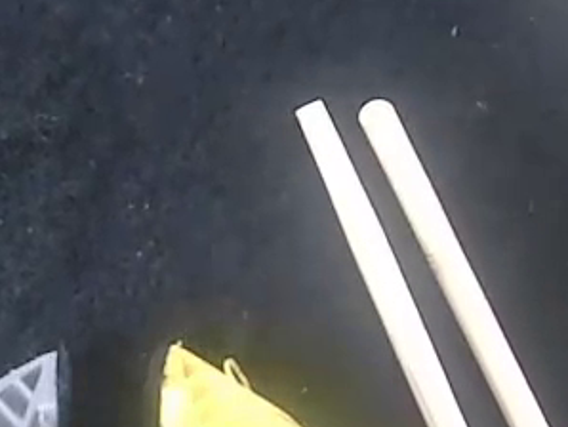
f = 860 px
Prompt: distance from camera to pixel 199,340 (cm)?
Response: Approximately 13.7 centimeters

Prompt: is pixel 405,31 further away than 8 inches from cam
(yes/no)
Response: No

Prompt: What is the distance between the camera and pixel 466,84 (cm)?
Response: Approximately 15.3 centimeters

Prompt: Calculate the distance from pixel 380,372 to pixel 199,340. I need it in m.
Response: Approximately 0.031 meters

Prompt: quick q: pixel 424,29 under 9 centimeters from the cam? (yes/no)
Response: No

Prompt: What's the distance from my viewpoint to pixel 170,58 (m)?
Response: Approximately 0.139 meters

